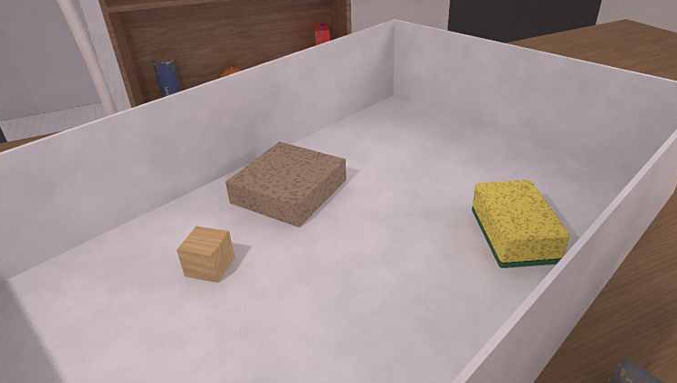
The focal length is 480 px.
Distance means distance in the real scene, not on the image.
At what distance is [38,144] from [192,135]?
14.8 centimetres

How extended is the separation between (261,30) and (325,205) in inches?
38.38

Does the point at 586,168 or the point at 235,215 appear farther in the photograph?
the point at 586,168

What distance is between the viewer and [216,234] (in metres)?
0.434

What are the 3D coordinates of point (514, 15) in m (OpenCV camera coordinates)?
(0.723, -0.722, 1.944)

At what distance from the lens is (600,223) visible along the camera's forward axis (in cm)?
29.8

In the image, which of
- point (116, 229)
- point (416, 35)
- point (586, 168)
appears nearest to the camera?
point (116, 229)

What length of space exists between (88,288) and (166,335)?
0.103 meters

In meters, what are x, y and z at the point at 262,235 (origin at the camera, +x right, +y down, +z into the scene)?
(-0.076, 0.045, 0.484)

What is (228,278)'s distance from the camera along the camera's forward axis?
43.6 centimetres

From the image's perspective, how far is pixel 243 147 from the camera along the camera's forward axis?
582 millimetres

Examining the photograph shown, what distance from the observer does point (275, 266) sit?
446mm

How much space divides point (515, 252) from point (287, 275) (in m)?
0.204

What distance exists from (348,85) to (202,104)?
0.230 meters

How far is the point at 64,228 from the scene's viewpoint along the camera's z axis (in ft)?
1.529

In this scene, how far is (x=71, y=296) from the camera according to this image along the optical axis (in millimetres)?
426

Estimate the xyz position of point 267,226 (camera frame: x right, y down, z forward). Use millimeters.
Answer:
(-74, 36, 495)

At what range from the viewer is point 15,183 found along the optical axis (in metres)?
0.419

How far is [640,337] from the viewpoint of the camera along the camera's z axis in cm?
37.0

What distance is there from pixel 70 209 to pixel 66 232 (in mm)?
24

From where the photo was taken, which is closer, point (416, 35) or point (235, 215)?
point (235, 215)

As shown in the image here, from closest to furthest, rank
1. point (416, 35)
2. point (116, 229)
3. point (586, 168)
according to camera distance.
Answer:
point (116, 229)
point (586, 168)
point (416, 35)
